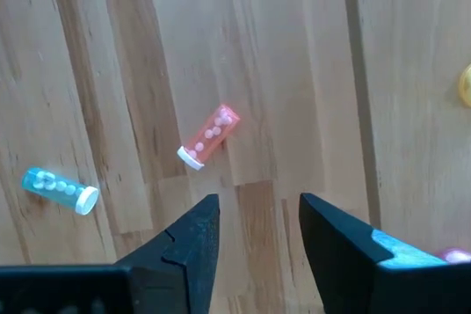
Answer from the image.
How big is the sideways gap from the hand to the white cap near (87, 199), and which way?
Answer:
My estimate is 0.152 metres left.
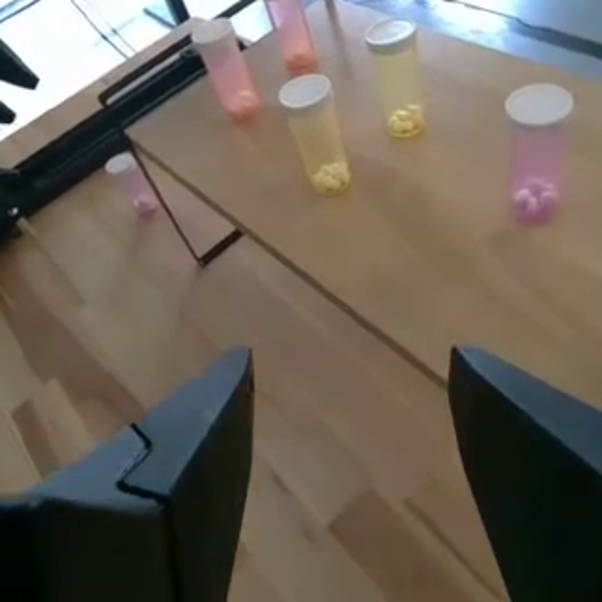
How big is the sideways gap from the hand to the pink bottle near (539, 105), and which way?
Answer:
My estimate is 0.086 metres right.
